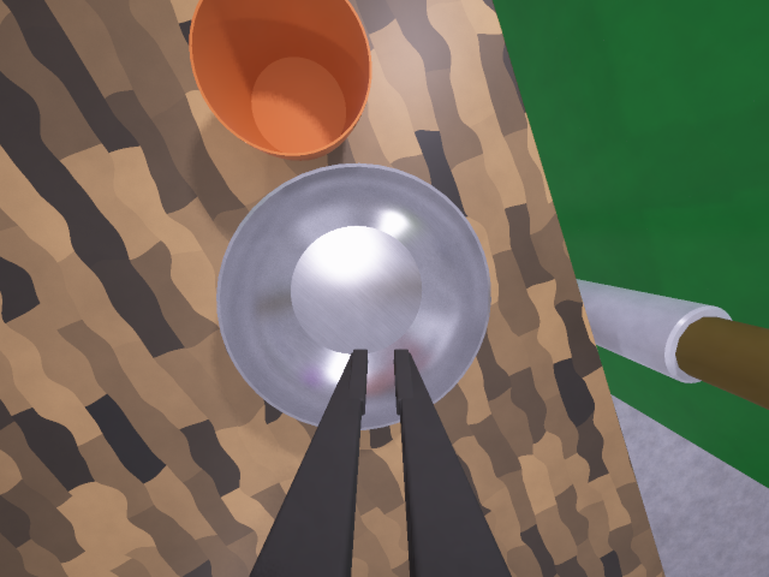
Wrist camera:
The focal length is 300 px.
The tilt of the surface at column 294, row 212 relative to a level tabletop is 49 deg.
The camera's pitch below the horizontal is 77 deg.
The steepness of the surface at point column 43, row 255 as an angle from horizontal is 0 deg.
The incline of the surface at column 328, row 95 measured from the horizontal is 0 deg.
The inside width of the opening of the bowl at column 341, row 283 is 19.8 cm.
